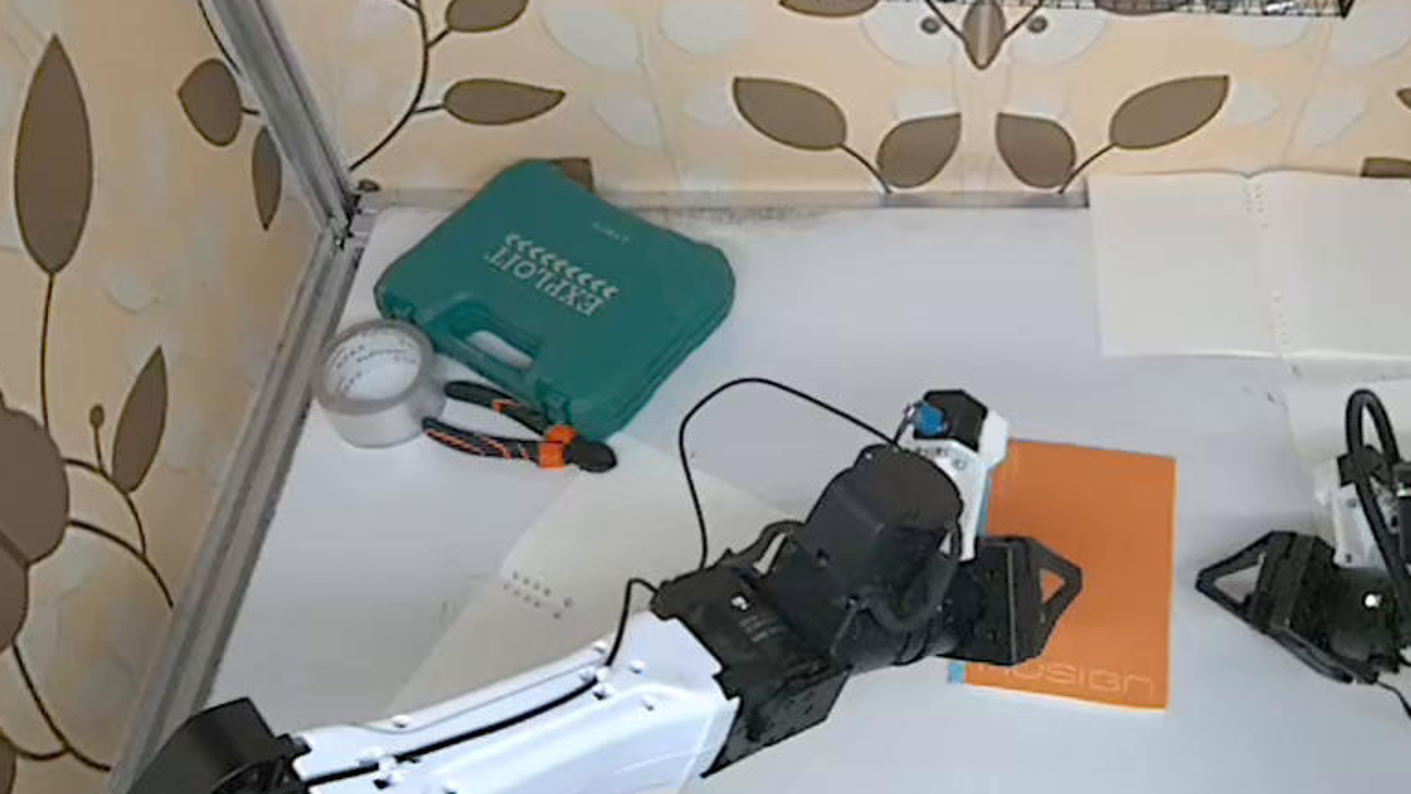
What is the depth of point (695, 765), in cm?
57.8
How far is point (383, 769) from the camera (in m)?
0.47
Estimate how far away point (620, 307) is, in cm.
109.2
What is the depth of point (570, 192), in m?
1.19
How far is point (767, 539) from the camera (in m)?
0.66
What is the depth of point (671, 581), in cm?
64.6
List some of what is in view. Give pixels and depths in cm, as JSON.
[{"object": "clear tape roll", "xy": [381, 381], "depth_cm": 110.3}, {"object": "orange black pliers", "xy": [552, 447], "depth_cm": 105.3}, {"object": "green plastic tool case", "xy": [533, 287], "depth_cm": 110.6}]
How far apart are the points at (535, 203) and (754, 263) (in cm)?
20.0
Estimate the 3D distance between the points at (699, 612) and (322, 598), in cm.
49.9
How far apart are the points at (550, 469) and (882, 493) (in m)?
0.49
